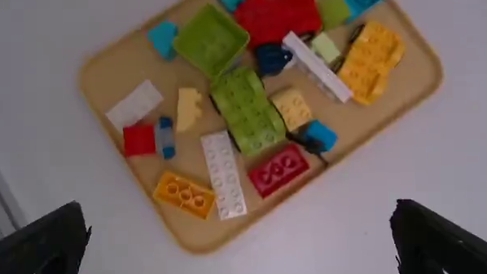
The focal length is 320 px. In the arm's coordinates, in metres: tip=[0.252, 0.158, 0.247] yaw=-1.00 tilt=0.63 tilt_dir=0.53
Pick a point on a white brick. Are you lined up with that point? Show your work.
White brick: pixel (224, 174)
Going straight down, the gripper lands at: (232, 174)
Offset right in the picture: about -0.009 m
Offset up in the picture: about 0.000 m
Picture right, in the arm's axes = (cos(yaw), sin(yaw)) = (cos(-1.00), sin(-1.00)) = (0.540, -0.841)
Picture up, in the arm's axes = (-sin(yaw), cos(yaw)) = (0.841, 0.540)
Move = offset right * picture right + offset up * picture up = -0.009 * (0.540, -0.841) + 0.000 * (0.841, 0.540) = (-0.005, 0.008) m
Goal = tip + move = (0.252, 0.158) + (-0.005, 0.008) = (0.247, 0.166) m
Distance to move = sqrt((-0.005)^2 + 0.008^2) = 0.009 m
Lined up (within 0.02 m)? 0.009 < 0.02, so yes
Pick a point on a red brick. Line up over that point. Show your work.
Red brick: pixel (278, 170)
Going straight down, the gripper lands at: (232, 174)
Offset right in the picture: about 0.051 m
Offset up in the picture: about 0.006 m
Picture right, in the arm's axes = (cos(yaw), sin(yaw)) = (cos(-1.00), sin(-1.00)) = (0.540, -0.841)
Picture up, in the arm's axes = (-sin(yaw), cos(yaw)) = (0.841, 0.540)
Move = offset right * picture right + offset up * picture up = 0.051 * (0.540, -0.841) + 0.006 * (0.841, 0.540) = (0.033, -0.040) m
Goal = tip + move = (0.252, 0.158) + (0.033, -0.040) = (0.285, 0.118) m
Distance to move = sqrt(0.033^2 + (-0.040)^2) = 0.052 m
Lined up already (within 0.02 m)? 0.052 >= 0.02, so no
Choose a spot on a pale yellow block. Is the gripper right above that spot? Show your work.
Pale yellow block: pixel (291, 108)
Going straight down, the gripper lands at: (232, 174)
Offset right in the picture: about 0.068 m
Offset up in the picture: about 0.074 m
Picture right, in the arm's axes = (cos(yaw), sin(yaw)) = (cos(-1.00), sin(-1.00)) = (0.540, -0.841)
Picture up, in the arm's axes = (-sin(yaw), cos(yaw)) = (0.841, 0.540)
Move = offset right * picture right + offset up * picture up = 0.068 * (0.540, -0.841) + 0.074 * (0.841, 0.540) = (0.099, -0.017) m
Goal = tip + move = (0.252, 0.158) + (0.099, -0.017) = (0.351, 0.141) m
Distance to move = sqrt(0.099^2 + (-0.017)^2) = 0.100 m
Lined up (within 0.02 m)? 0.100 >= 0.02, so no
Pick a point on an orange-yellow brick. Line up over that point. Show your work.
Orange-yellow brick: pixel (184, 196)
Going straight down, the gripper lands at: (232, 174)
Offset right in the picture: about -0.052 m
Offset up in the picture: about -0.022 m
Picture right, in the arm's axes = (cos(yaw), sin(yaw)) = (cos(-1.00), sin(-1.00)) = (0.540, -0.841)
Picture up, in the arm's axes = (-sin(yaw), cos(yaw)) = (0.841, 0.540)
Move = offset right * picture right + offset up * picture up = -0.052 * (0.540, -0.841) + (-0.022) * (0.841, 0.540) = (-0.047, 0.032) m
Goal = tip + move = (0.252, 0.158) + (-0.047, 0.032) = (0.205, 0.190) m
Distance to move = sqrt((-0.047)^2 + 0.032^2) = 0.057 m
Lined up already (within 0.02 m)? 0.057 >= 0.02, so no
